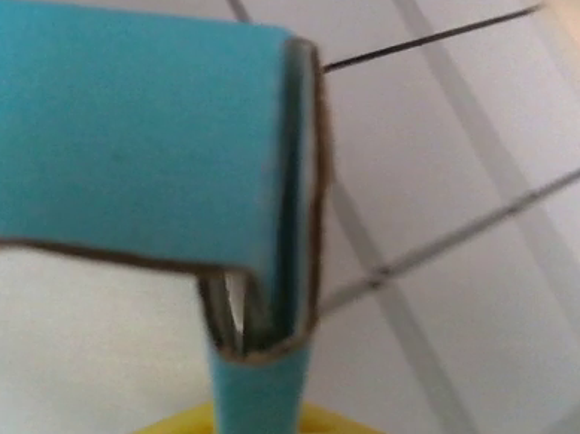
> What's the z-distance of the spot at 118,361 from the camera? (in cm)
20.4cm
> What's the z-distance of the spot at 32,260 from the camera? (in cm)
20.1cm
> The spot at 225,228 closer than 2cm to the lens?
no
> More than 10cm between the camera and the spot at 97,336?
yes
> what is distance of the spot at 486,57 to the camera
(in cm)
34.4cm
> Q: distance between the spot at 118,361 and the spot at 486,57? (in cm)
26.3cm
